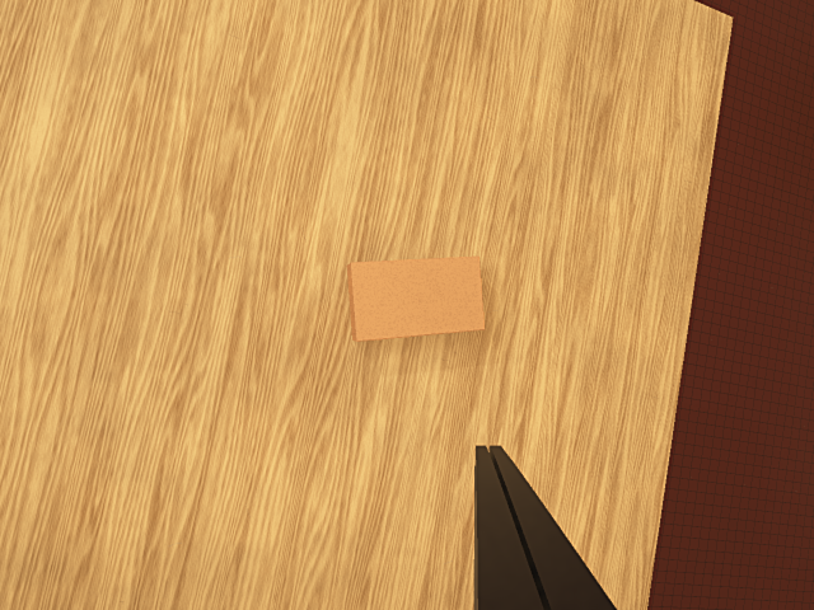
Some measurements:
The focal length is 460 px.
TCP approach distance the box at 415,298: 20.3cm.
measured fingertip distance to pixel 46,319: 29.3cm.
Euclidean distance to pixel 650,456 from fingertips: 34.0cm.
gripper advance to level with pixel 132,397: 16.2cm.
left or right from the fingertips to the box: Left.
